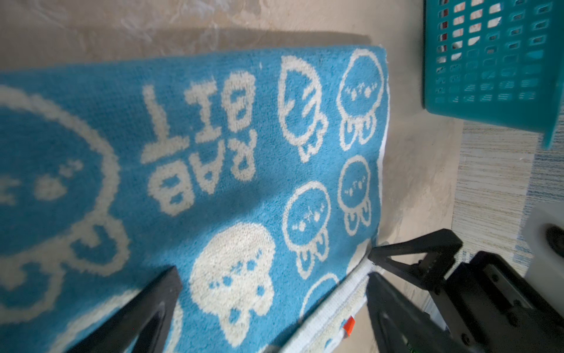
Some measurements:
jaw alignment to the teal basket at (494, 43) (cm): right by 21, then up by 10
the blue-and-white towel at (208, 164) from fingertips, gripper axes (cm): left by 3, then up by 5, then forward by 2
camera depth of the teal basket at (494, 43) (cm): 18
